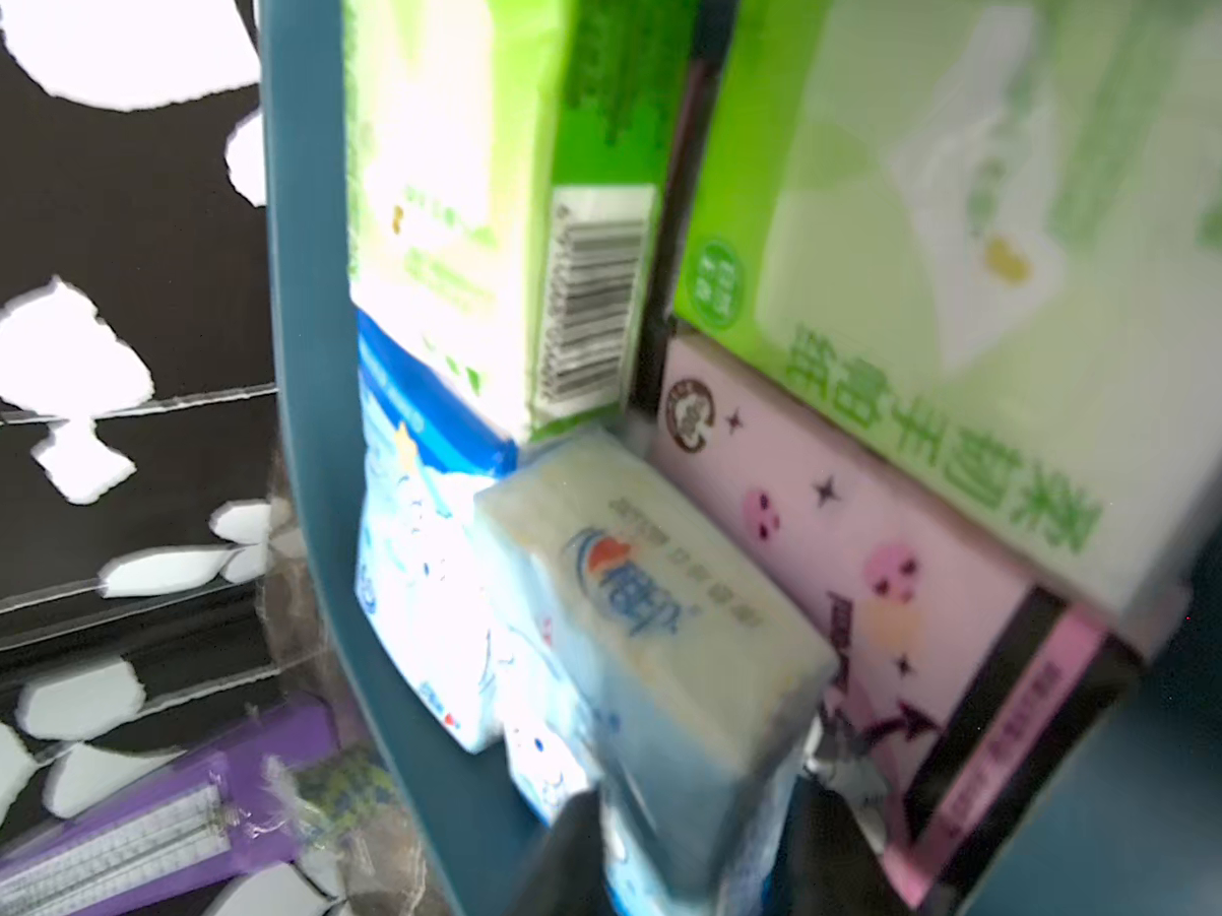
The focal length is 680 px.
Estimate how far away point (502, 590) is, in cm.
10.1
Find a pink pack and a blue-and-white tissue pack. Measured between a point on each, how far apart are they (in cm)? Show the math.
Pink pack: pixel (893, 579), depth ≈ 8.3 cm
Blue-and-white tissue pack: pixel (660, 643), depth ≈ 8.6 cm
Offset across the image ≈ 3.0 cm
Depth offset = 8.6 - 8.3 = 0.3 cm
Distance = sqrt(offset across the image^2 + depth offset^2) = sqrt(3.0^2 + 0.3^2) = 3.0 cm
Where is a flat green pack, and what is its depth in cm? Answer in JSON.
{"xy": [1049, 219], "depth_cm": 6.5}
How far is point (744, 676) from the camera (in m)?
0.083
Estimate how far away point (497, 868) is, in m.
0.124
